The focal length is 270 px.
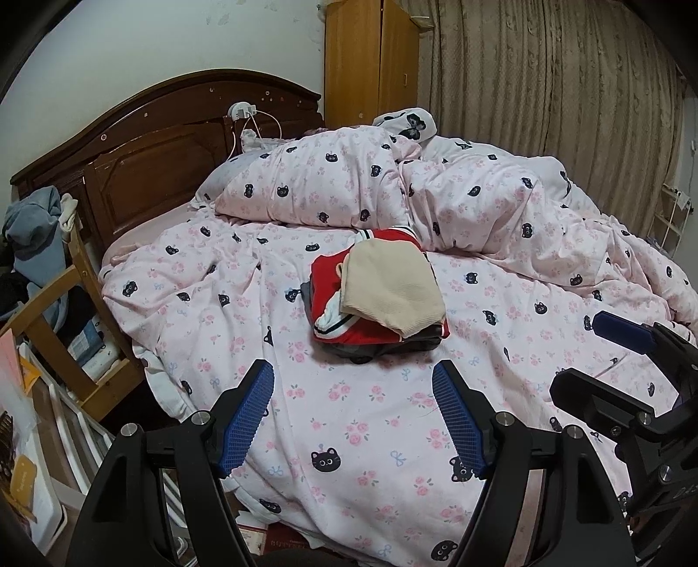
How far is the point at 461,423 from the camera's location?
0.080m

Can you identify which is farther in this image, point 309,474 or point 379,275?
point 379,275

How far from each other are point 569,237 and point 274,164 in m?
0.740

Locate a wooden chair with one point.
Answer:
(66,305)

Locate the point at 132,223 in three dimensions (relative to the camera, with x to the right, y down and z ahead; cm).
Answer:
(-85.1, -28.1, 76.7)

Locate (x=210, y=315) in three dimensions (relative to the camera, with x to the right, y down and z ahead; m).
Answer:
(-0.214, 0.032, 0.371)

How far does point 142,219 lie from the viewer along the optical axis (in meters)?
0.799

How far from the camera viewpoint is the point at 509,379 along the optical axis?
0.313 metres

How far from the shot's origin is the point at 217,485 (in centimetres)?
5.0

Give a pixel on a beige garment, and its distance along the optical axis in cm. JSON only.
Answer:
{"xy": [393, 292], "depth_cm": 33.0}

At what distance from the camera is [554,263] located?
1.441ft

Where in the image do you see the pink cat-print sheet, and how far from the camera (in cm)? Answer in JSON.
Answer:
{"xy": [358, 419], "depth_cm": 27.9}

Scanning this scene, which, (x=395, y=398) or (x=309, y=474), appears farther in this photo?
(x=395, y=398)

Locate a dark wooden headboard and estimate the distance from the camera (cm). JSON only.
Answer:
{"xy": [166, 157], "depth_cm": 80.9}

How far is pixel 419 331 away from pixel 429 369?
64 millimetres

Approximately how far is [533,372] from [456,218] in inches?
13.19

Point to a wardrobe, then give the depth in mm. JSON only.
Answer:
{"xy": [371, 66], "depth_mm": 1190}

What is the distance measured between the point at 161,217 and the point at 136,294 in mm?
659

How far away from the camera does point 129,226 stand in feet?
2.472

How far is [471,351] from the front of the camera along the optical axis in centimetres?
36.7

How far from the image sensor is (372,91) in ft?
4.243

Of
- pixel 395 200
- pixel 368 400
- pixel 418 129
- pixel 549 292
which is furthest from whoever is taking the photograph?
pixel 418 129

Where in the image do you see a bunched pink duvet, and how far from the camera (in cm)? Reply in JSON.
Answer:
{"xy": [436, 192], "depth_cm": 52.0}
